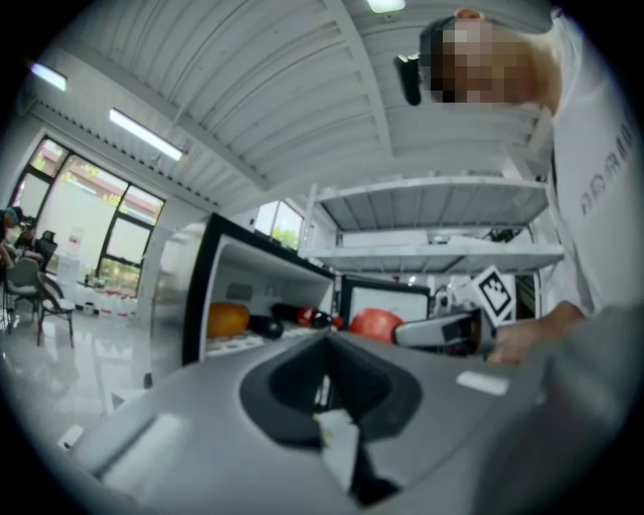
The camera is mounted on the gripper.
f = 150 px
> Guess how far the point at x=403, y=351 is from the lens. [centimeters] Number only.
6.6
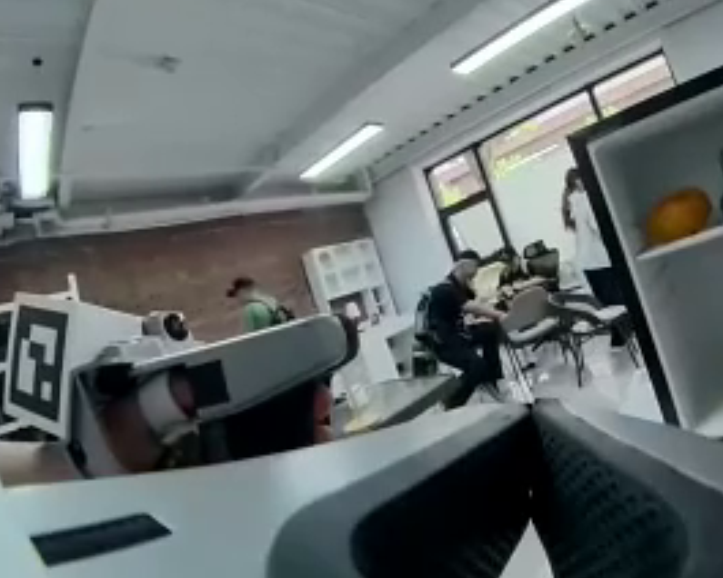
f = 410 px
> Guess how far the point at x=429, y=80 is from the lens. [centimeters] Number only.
351.8
